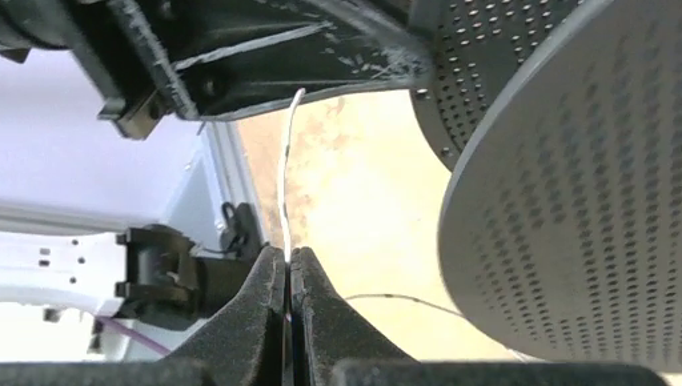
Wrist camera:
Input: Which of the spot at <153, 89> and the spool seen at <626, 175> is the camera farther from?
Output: the spot at <153, 89>
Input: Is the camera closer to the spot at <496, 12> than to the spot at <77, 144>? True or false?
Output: true
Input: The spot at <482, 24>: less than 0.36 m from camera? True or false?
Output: true
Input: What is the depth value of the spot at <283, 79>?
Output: 0.185 m
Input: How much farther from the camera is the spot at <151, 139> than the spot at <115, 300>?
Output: 0.308 m
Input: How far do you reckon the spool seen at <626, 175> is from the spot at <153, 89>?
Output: 0.139 m
